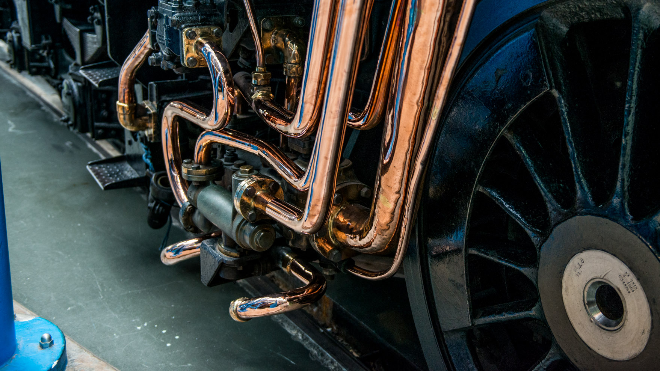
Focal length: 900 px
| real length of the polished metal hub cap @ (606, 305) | 0.2 m. |
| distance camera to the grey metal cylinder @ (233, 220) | 1.9 m. |
